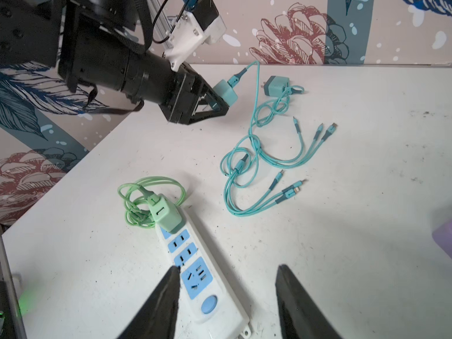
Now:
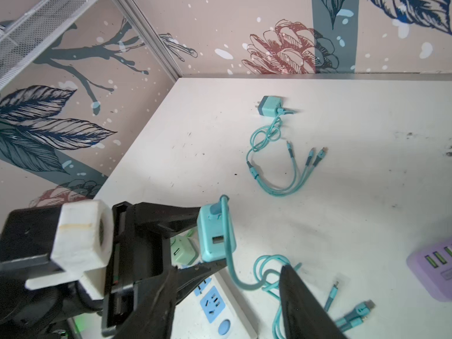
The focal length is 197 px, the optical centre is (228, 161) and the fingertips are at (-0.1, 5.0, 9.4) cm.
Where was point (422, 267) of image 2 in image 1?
out of view
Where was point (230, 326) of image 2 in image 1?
[217, 302]
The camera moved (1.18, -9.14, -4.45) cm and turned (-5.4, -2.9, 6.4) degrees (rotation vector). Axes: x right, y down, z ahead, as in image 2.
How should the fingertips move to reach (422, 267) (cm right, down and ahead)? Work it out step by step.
In image 1: out of view, so can't triangulate
Depth by eye ≈ 22.6 cm
Right of the camera ≈ 22.3 cm
Down from the camera ≈ 11.5 cm
From the fingertips = (right, down, depth) - fingertips = (22.3, 11.5, 22.6) - (-0.1, 5.0, 9.4) = (22.4, 6.5, 13.2) cm
Between the fingers? no
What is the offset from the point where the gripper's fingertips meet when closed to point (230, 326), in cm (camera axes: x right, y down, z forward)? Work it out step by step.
In image 1: (217, 302)
Lens distortion: small, but non-square pixels can throw off triangulation
Depth by eye ≈ 27.9 cm
Right of the camera ≈ 0.2 cm
Down from the camera ≈ 21.9 cm
From the fingertips = (right, down, depth) - fingertips = (0.2, 21.9, 27.9) - (-0.1, 5.0, 9.4) = (0.3, 16.9, 18.5) cm
Between the fingers? no
